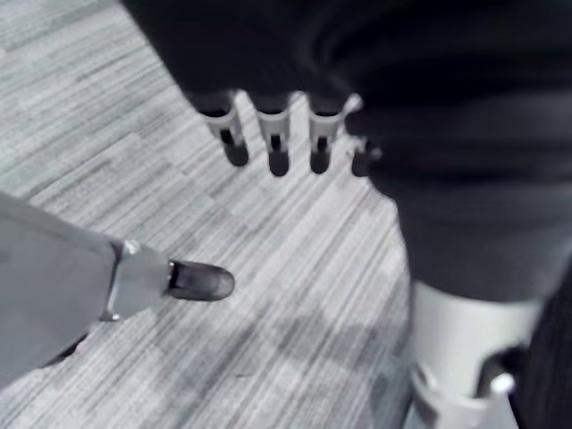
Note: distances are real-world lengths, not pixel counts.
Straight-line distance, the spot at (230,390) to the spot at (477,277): 51.0 cm.
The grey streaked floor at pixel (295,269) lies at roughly 56.8 cm from the camera.
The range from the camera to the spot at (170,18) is 6.5 cm.
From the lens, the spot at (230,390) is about 46.4 cm away.
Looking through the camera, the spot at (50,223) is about 14.4 cm away.
